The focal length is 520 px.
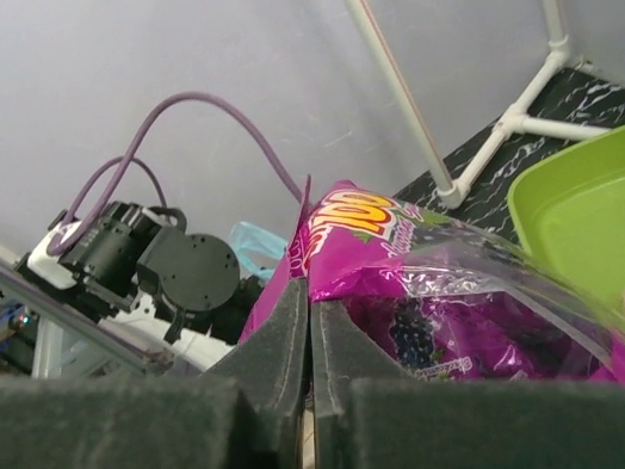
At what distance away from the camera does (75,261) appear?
0.415 meters

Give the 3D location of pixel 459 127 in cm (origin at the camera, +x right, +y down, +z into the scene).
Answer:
(29.2, -21.3, 101.6)

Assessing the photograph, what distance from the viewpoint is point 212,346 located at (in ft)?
1.398

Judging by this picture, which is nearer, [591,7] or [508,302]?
[508,302]

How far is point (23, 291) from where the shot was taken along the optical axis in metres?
0.810

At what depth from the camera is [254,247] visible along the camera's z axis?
2.054 ft

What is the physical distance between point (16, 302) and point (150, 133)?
36.07 inches

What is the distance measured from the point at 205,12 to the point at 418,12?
0.352 metres

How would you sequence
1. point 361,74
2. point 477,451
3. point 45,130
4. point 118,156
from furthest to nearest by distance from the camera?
point 361,74
point 118,156
point 45,130
point 477,451

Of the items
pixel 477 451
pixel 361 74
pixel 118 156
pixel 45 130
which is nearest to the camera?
pixel 477 451

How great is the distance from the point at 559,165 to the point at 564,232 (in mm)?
97

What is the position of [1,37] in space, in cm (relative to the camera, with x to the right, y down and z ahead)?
(-40.9, -25.9, 67.0)

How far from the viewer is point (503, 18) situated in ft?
2.981

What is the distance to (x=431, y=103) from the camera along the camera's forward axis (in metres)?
0.959

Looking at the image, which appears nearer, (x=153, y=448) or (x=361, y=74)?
(x=153, y=448)

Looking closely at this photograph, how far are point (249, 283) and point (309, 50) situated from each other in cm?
51.7

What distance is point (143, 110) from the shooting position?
788 millimetres

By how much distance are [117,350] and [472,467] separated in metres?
1.025

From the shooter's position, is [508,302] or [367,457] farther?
[508,302]

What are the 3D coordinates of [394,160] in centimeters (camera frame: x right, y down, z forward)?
(16.0, -14.5, 100.7)

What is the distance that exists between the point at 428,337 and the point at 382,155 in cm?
86.7

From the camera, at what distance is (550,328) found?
15.0 cm

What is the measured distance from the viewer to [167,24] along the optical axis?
0.731 m
